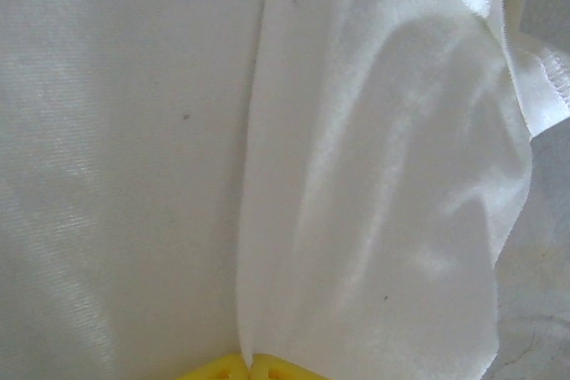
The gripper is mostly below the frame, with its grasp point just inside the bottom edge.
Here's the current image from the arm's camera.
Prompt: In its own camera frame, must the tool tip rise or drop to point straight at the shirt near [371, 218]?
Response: Move up in the image.

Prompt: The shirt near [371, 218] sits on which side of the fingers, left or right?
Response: Going by the photo, right.

